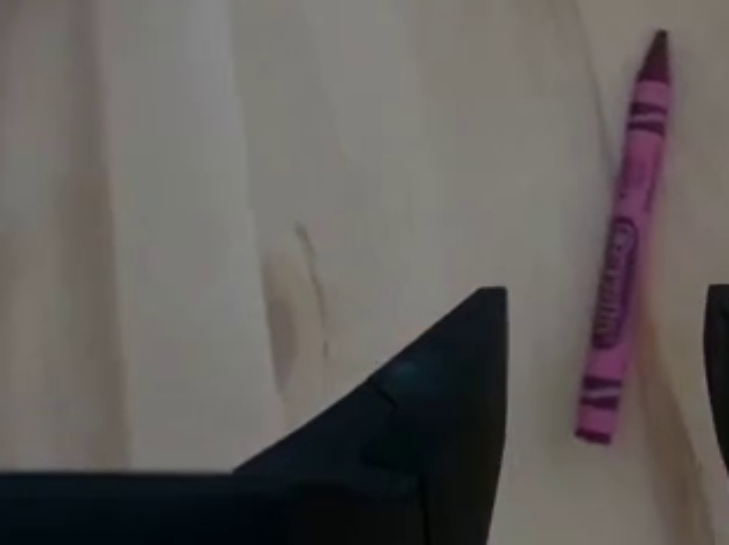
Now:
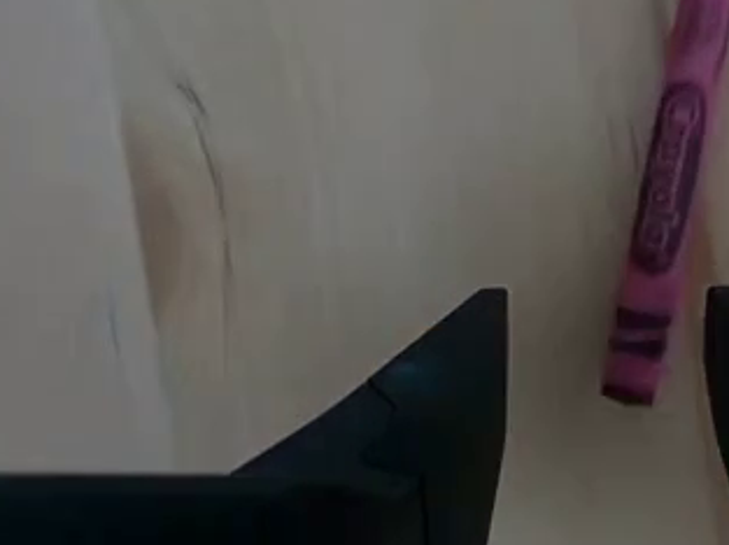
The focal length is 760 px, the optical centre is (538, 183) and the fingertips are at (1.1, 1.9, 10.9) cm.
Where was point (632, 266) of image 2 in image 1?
[591, 345]
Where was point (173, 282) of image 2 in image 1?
[290, 368]
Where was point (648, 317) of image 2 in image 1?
[606, 381]
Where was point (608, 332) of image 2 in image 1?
[578, 392]
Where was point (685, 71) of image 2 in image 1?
[623, 209]
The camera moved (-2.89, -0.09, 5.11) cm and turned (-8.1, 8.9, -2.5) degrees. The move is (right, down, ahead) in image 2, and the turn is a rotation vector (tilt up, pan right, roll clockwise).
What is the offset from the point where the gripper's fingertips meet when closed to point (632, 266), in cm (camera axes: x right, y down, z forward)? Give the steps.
In image 1: (591, 345)
Lens distortion: small
With the camera's turn undone = (591, 345) rotated by (8.1, -8.9, 2.5) degrees = (468, 235)
Disparity in x = 468 − 632 = -164 px
Pixels from centre = 468 − 538 = -70 px
Depth = (focal length × move right − pixels from centre × move ahead) / disparity = (760 × (-2.89) − (-70) × 5.11) / (-164) = (-2196.4 − (-357.7)) / (-164) = -1838.7 / (-164) = 11.2 cm
Right of the camera = (x − centre x) × depth / focal length = (632 − 538) × 11.2 / 760 = 1.4 cm
Down from the camera = (y − centre y) × depth / focal length = (266 − 183) × 11.2 / 760 = 1.2 cm
Offset = (right, down, depth) − fingertips = (1.4, 1.2, 11.2) − (1.1, 1.9, 10.9) = (0.3, -0.7, 0.3) cm
Between the fingers? yes
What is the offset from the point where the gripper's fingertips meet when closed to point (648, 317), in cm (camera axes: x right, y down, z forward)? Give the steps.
In image 1: (606, 381)
Lens distortion: small
With the camera's turn undone = (606, 381) rotated by (8.1, -8.9, 2.5) degrees = (481, 269)
Disparity in x = 481 − 648 = -167 px
Pixels from centre = 481 − 538 = -57 px
Depth = (focal length × move right − pixels from centre × move ahead) / disparity = (760 × (-2.89) − (-57) × 5.11) / (-167) = (-2196.4 − (-291.27)) / (-167) = -1905.13 / (-167) = 11.4 cm
Right of the camera = (x − centre x) × depth / focal length = (648 − 538) × 11.4 / 760 = 1.6 cm
Down from the camera = (y − centre y) × depth / focal length = (317 − 183) × 11.4 / 760 = 2.0 cm
Offset = (right, down, depth) − fingertips = (1.6, 2.0, 11.4) − (1.1, 1.9, 10.9) = (0.5, 0.1, 0.5) cm
Between the fingers? yes
